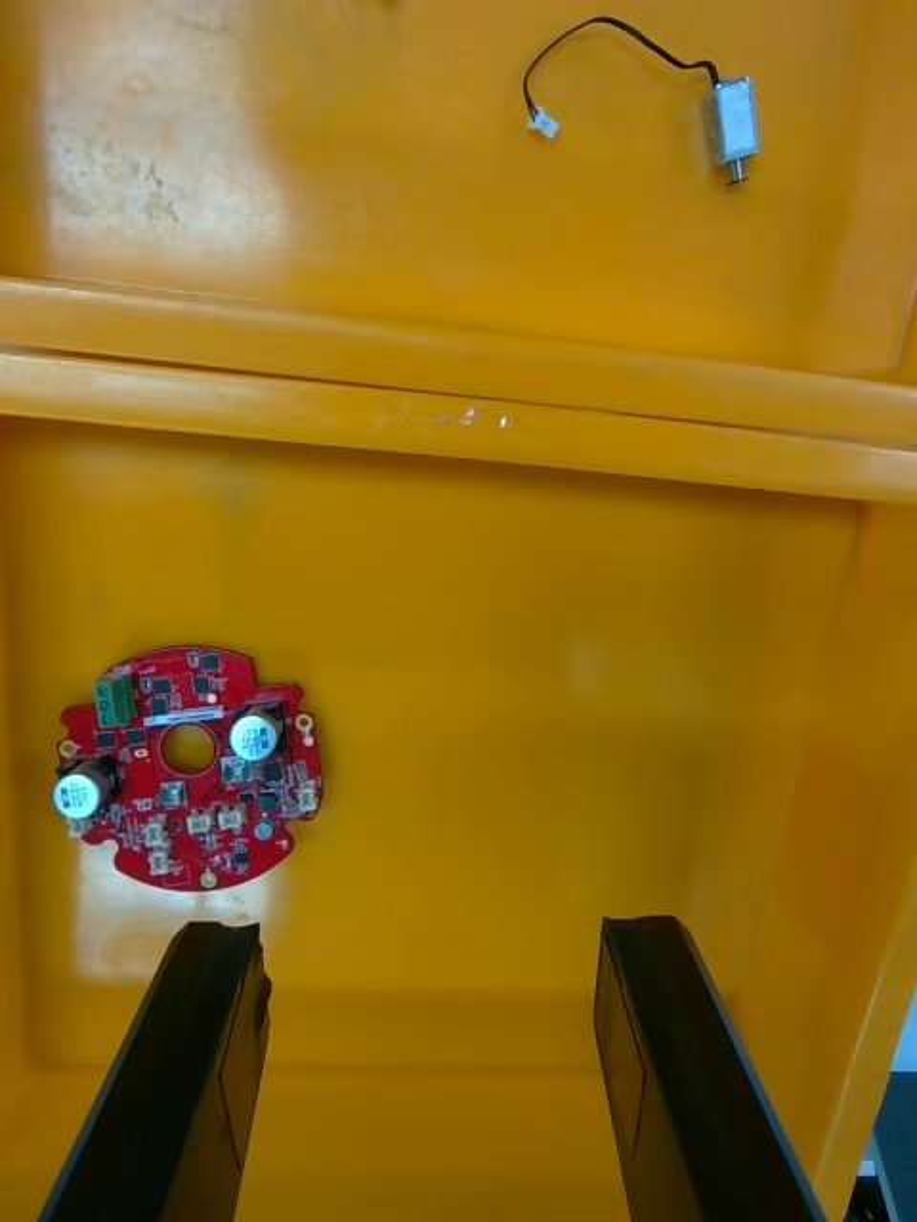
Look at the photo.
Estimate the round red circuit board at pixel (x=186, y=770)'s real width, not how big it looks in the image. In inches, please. 3.5
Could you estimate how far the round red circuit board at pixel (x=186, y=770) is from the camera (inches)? 10.6
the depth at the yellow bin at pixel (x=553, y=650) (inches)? 10.9
